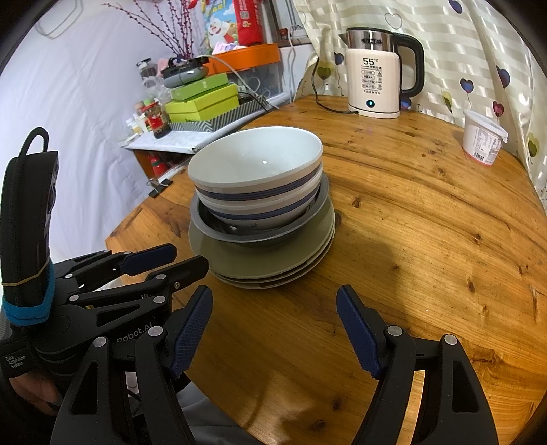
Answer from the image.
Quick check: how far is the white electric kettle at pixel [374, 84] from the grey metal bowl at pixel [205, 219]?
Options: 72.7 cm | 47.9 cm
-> 47.9 cm
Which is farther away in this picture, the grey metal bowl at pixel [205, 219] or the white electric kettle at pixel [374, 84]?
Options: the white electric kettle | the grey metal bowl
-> the white electric kettle
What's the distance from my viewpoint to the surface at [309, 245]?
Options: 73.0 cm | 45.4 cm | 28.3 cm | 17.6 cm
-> 17.6 cm
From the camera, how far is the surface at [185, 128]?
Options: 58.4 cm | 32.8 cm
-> 58.4 cm
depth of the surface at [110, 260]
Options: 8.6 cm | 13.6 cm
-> 13.6 cm
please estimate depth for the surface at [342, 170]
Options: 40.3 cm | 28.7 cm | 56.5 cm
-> 28.7 cm
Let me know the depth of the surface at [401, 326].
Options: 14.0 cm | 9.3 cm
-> 14.0 cm
